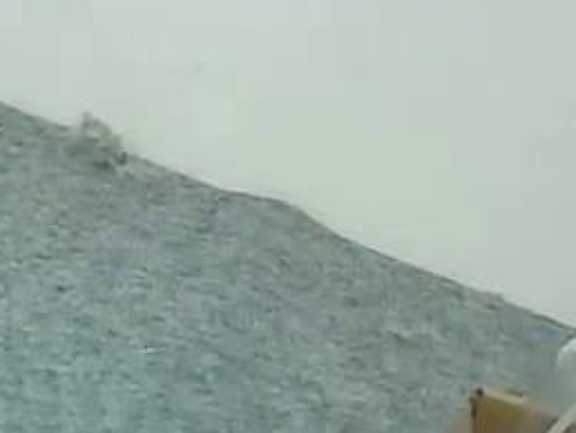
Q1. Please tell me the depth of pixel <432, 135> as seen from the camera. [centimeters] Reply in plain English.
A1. The depth at pixel <432, 135> is 48 cm.

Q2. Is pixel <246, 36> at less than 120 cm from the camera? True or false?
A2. true

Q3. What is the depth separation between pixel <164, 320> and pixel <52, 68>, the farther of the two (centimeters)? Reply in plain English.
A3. How much farther pixel <52, 68> is than pixel <164, 320> from the camera: 11 cm.

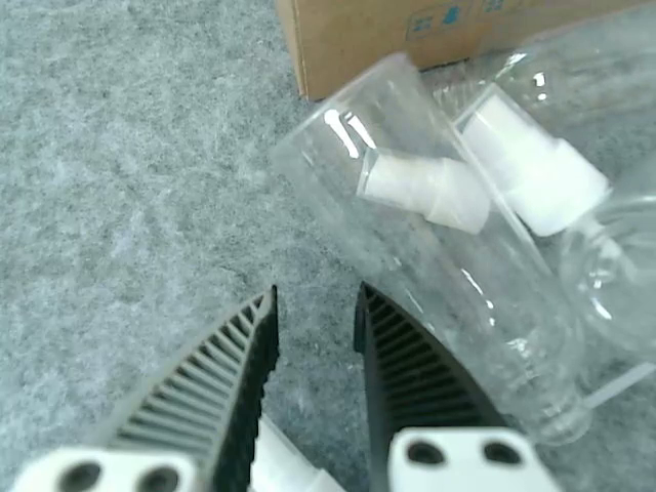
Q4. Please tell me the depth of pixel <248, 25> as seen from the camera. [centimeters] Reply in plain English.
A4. The depth at pixel <248, 25> is 18 cm.

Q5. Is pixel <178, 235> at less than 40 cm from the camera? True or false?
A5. true

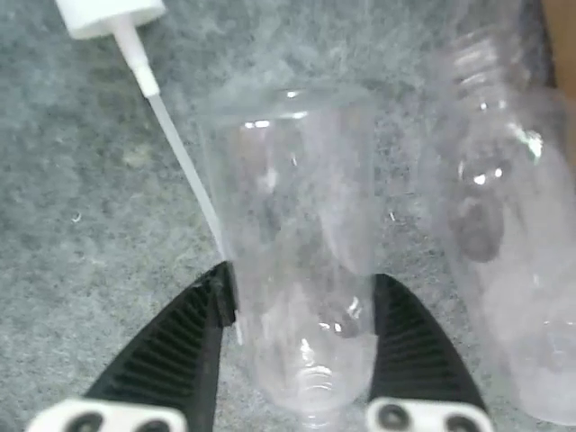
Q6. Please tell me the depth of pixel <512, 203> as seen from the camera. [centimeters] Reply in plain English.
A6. The depth at pixel <512, 203> is 13 cm.

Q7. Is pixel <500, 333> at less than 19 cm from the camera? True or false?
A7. true

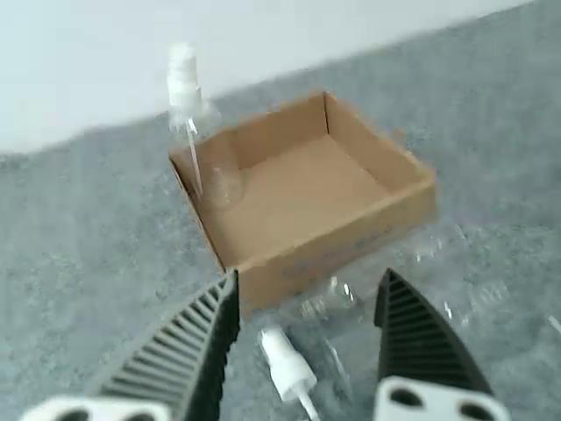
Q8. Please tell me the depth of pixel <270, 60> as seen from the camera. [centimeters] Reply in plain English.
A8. The depth at pixel <270, 60> is 49 cm.

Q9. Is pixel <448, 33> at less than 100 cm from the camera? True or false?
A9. true

